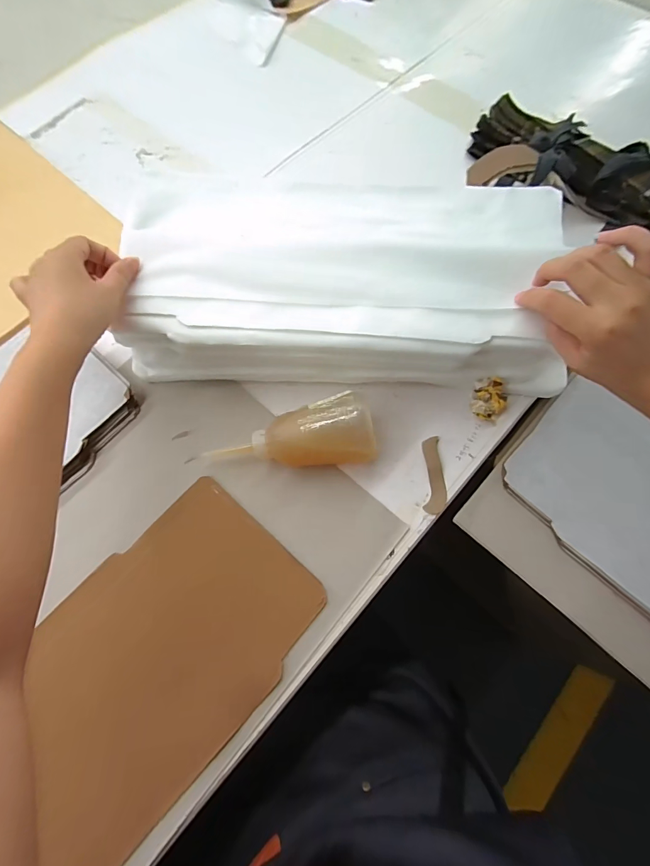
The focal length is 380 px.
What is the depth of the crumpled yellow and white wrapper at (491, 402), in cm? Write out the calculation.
Edges: (489, 377), (489, 422)
True size ~ 4.7 cm
Size in the image = 422 - 377 = 45 px
Distance from the camera = focal length * true size / size in the image = 380 * 4.7 / 45 = 39.7 cm
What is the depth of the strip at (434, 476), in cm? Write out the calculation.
Edges: (433, 436), (435, 516)
True size ~ 8.2 cm
Size in the image = sqrt((435 - 433)**2 + (516 - 436)**2) = 80 px
Distance from the camera = focal length * true size / size in the image = 380 * 8.2 / 80 = 38.9 cm
